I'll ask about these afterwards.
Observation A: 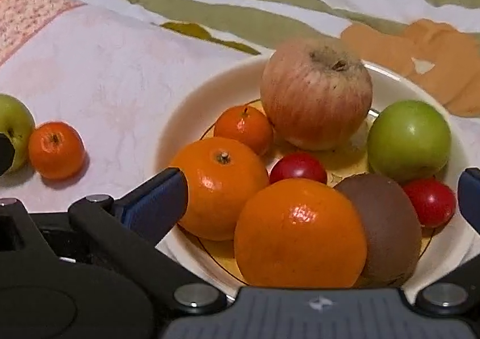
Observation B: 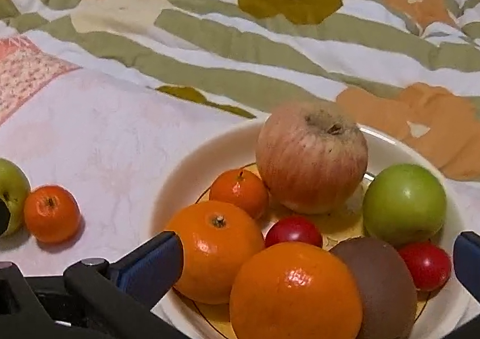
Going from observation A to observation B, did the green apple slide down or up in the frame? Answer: Down.
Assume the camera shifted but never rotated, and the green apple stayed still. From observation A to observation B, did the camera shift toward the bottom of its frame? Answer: No.
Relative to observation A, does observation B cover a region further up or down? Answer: Up.
